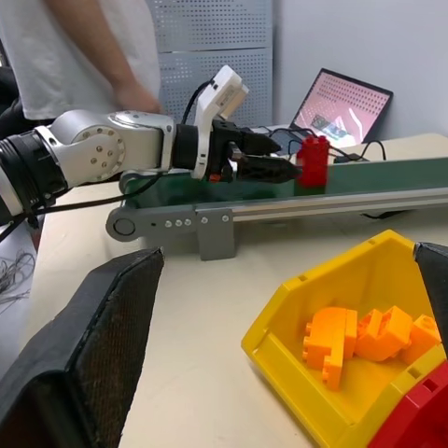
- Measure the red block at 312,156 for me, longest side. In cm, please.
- Maybe 6.2 centimetres.
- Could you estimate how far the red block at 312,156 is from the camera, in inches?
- 18.0 inches from the camera.
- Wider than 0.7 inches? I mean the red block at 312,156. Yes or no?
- Yes.
